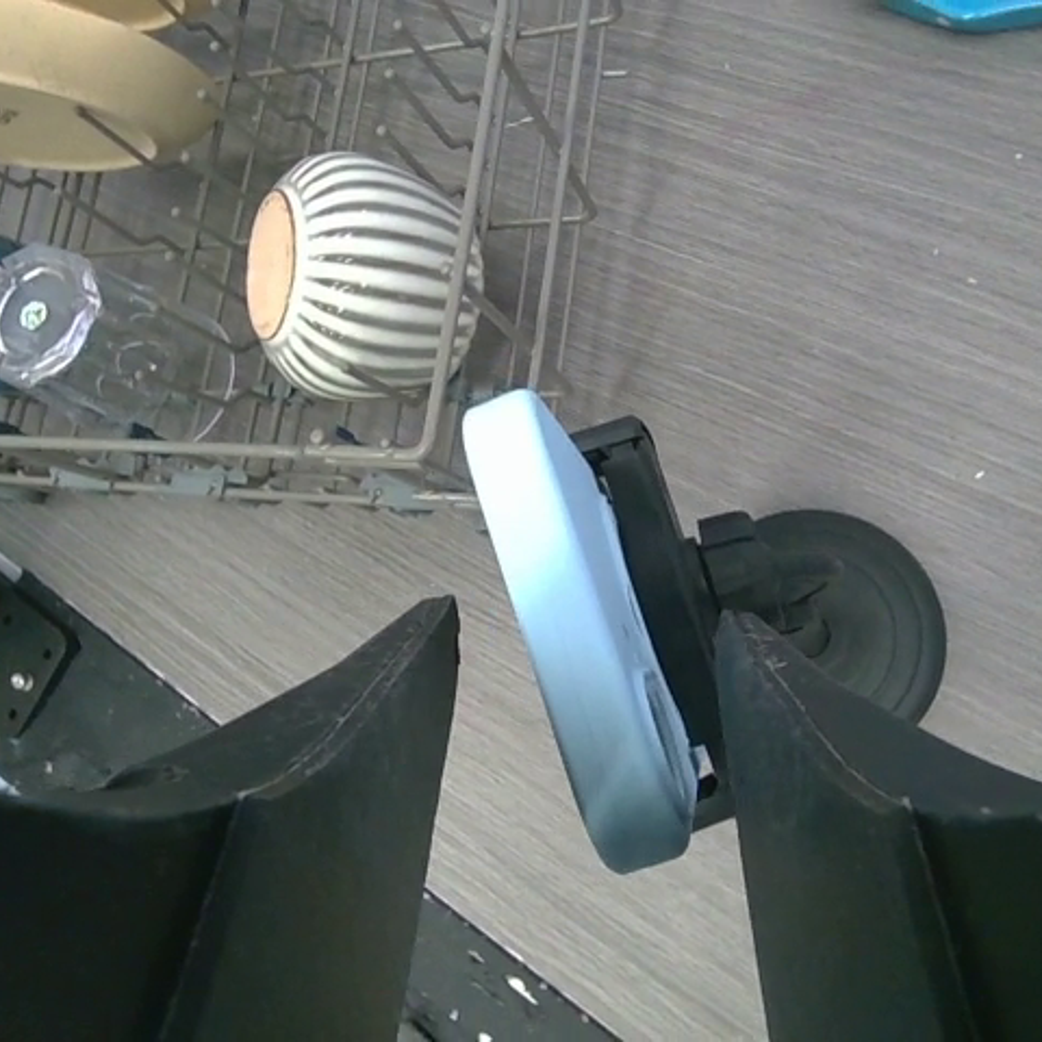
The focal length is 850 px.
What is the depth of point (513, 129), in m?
0.474
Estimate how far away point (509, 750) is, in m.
0.406
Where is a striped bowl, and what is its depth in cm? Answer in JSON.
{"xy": [352, 239], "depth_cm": 31.8}
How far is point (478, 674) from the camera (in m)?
0.417
